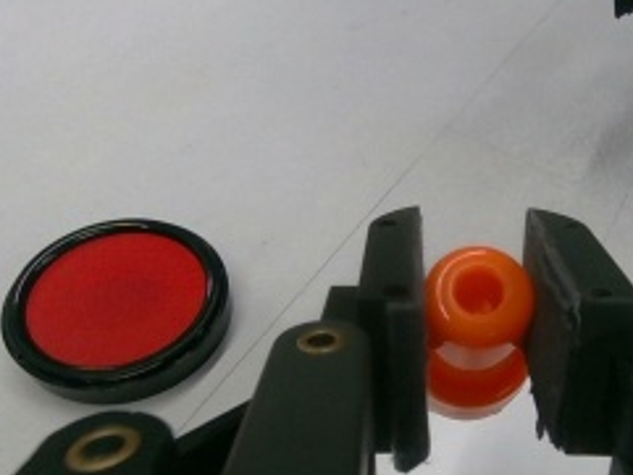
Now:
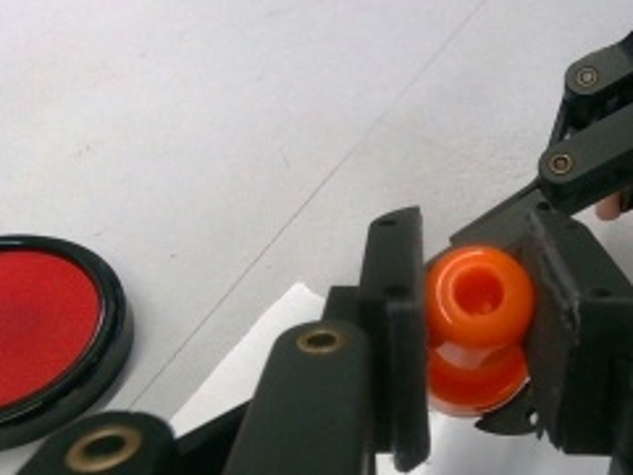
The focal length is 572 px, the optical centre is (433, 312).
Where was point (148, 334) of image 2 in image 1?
[245, 310]
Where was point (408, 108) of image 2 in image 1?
[474, 117]
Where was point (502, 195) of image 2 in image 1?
[560, 200]
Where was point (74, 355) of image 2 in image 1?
[187, 323]
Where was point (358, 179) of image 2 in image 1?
[428, 181]
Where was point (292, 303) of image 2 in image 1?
hidden
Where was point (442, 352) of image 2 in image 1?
moved
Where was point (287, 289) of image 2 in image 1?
hidden
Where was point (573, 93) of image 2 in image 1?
moved
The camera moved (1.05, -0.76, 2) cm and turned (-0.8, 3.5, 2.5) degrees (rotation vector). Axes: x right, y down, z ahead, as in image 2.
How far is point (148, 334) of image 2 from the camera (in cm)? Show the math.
In image 1: (245, 310)
Lens distortion: small
Corrected for the turn = (245, 310) rotated by (0.8, -3.5, -2.5) degrees = (205, 311)
Parallax in x = 205 - 148 = 57 px
Pixels from centre = 205 - 433 = -228 px
Depth = (focal length · move right - pixels from centre · move ahead) / parallax = (572 · 1.05 - (-228) · 2) / 57 = (600.6 - (-456)) / 57 = 1056.6 / 57 = 18.5 cm
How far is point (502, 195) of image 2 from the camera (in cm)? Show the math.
In image 1: (560, 200)
Lens distortion: small
Corrected for the turn = (560, 200) rotated by (0.8, -3.5, -2.5) degrees = (519, 188)
Parallax in x = 519 - 502 = 17 px
Pixels from centre = 519 - 433 = 86 px
Depth = (focal length · move right - pixels from centre · move ahead) / parallax = (572 · 1.05 - 86 · 2) / 17 = (600.6 - 172) / 17 = 428.6 / 17 = 25.2 cm
